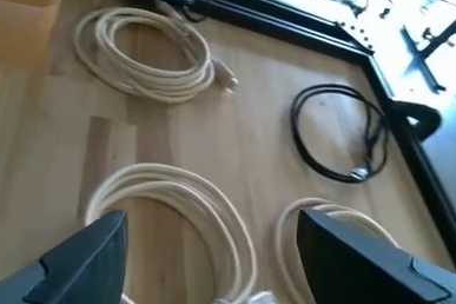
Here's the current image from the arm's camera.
Which side, right or left, should the arm veer to deliberately nudge the black coil at (x=343, y=133)? Format: JSON
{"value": "right"}
Would shifting the gripper slightly leftward, as seen by the camera, bring it nearer to the black coil at (x=343, y=133)? Format: JSON
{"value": "no"}
